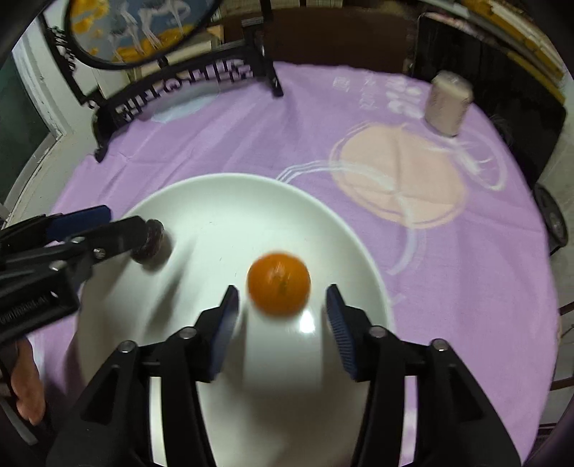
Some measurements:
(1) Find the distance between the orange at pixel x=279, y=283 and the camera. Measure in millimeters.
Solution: ~128 mm.
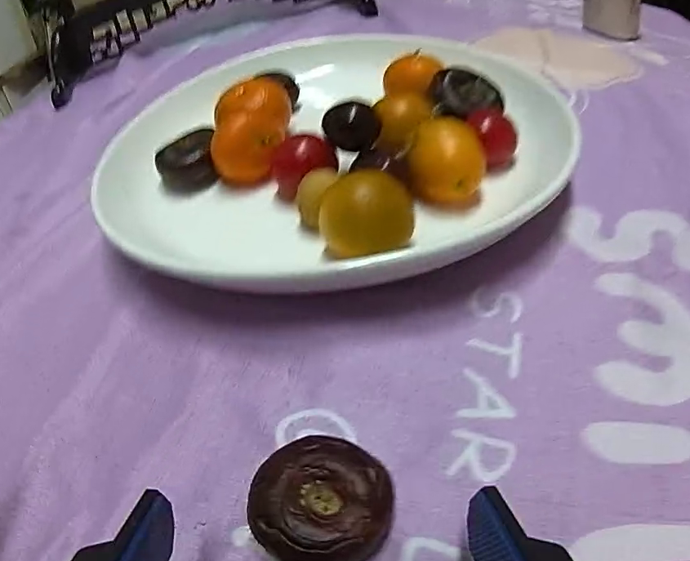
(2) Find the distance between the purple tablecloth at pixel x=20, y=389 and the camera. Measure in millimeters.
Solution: ~187 mm.
